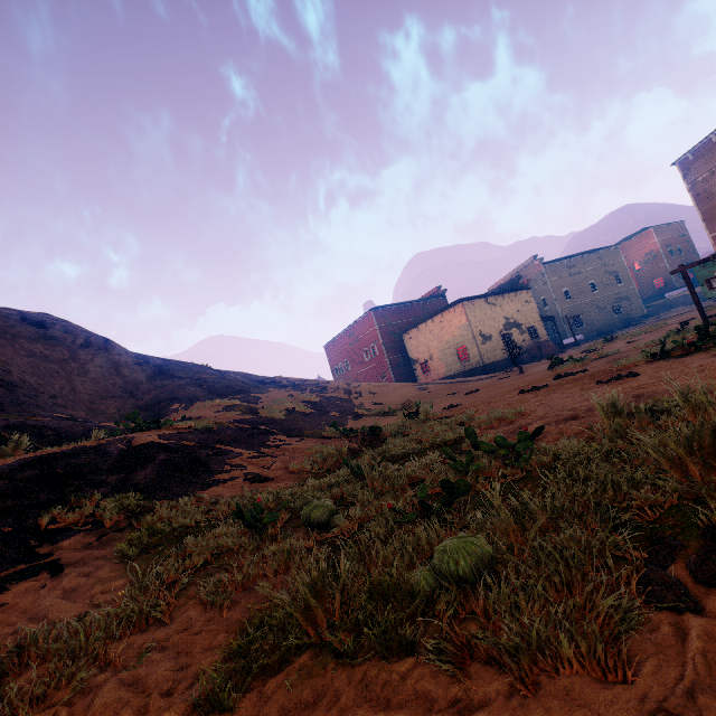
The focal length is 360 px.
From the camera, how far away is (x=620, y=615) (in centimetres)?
131

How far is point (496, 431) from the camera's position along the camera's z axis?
526 centimetres

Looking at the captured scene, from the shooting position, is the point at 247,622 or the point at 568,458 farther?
the point at 568,458

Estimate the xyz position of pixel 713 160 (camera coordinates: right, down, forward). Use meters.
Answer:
(24.22, -13.46, 24.41)

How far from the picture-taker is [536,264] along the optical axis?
48062 mm

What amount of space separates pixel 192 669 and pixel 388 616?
1118 mm

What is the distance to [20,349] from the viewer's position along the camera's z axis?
1389cm

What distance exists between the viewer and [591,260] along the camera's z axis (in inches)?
1903

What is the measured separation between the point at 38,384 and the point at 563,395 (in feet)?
54.7

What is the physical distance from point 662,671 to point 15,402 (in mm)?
13961

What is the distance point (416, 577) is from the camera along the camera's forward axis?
188cm

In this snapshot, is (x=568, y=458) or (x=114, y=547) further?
(x=114, y=547)

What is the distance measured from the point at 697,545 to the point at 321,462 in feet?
18.8

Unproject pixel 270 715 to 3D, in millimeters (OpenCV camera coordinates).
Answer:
(-349, 1422, 1424)

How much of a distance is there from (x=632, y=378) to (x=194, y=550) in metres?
7.53

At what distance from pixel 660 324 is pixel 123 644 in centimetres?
2905

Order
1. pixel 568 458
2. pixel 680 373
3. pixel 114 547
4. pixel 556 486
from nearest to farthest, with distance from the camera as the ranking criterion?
pixel 556 486 < pixel 568 458 < pixel 114 547 < pixel 680 373

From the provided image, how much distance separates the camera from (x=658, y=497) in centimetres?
203

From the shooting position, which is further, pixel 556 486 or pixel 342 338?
pixel 342 338

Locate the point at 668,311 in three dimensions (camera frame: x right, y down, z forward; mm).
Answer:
(42980, -6428, 49562)

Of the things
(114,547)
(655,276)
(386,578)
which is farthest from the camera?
(655,276)

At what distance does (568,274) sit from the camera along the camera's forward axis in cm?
4759

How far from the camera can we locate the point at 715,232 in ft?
84.2
